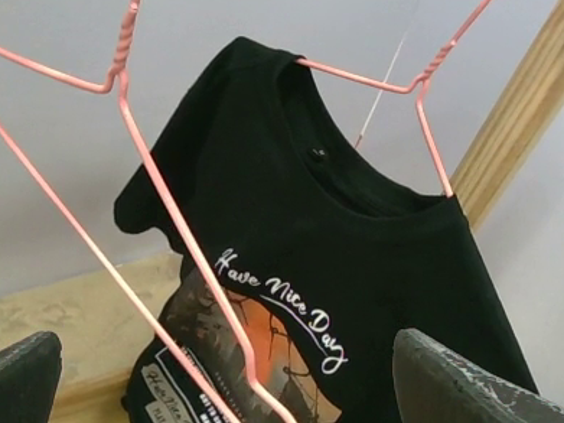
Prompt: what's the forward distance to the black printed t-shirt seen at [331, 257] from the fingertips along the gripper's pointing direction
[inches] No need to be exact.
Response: 8

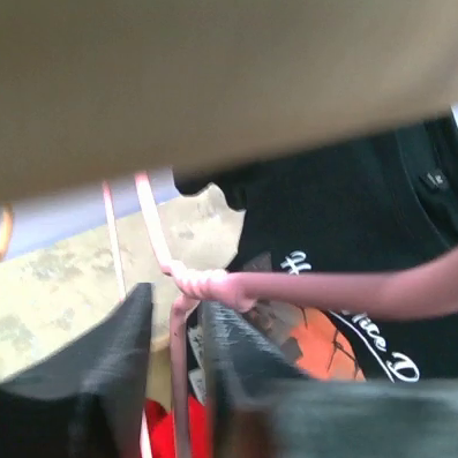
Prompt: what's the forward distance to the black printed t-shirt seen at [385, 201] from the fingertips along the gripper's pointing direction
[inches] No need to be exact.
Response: 5

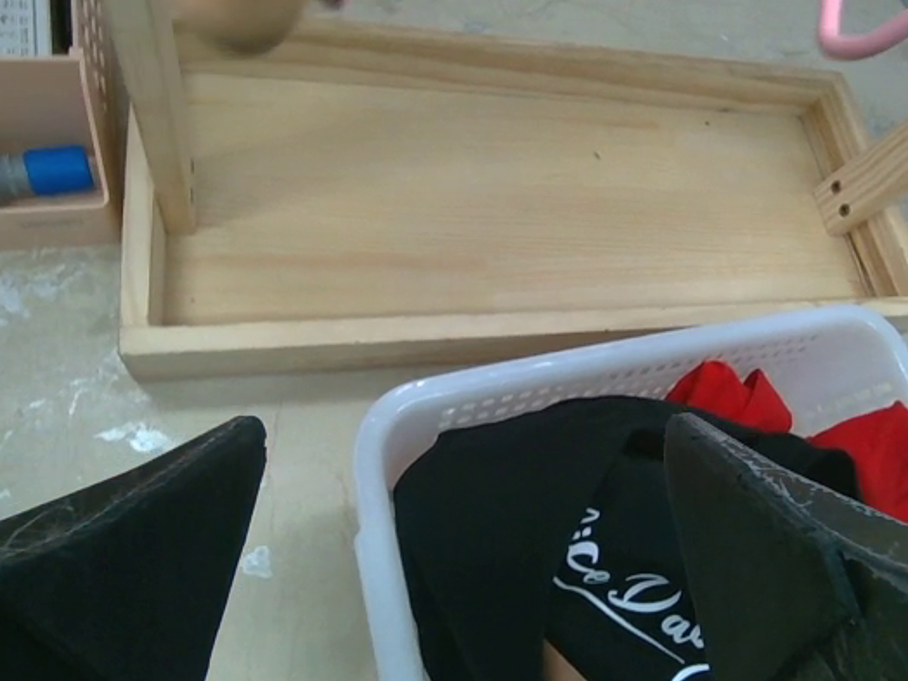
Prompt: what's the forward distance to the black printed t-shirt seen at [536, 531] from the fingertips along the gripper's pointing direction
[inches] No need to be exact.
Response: 1

